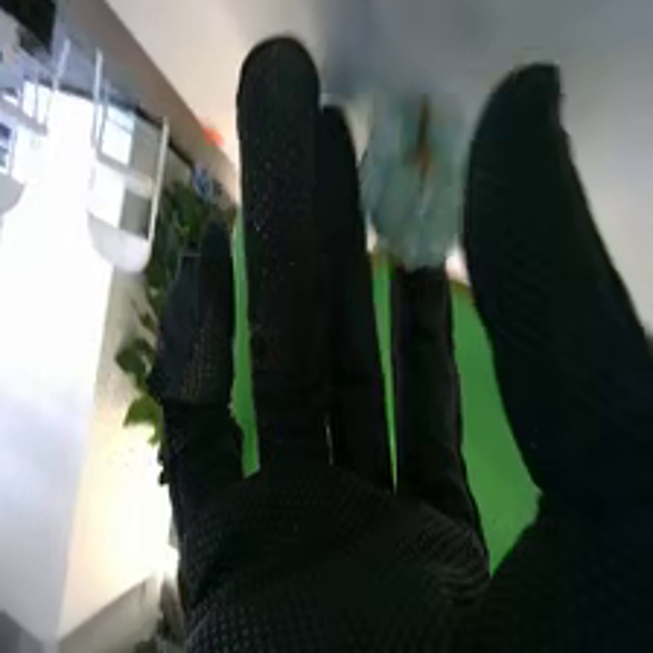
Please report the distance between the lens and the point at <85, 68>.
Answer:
2.42 meters from the camera.
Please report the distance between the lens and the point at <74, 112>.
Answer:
2.61 meters from the camera.
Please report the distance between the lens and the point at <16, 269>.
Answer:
2.60 meters from the camera.
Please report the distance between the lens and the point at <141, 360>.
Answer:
2.80 meters from the camera.
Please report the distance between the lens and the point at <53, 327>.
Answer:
2.54 meters from the camera.
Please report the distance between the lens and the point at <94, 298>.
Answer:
2.52 meters from the camera.
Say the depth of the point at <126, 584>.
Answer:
Roughly 3.02 meters.
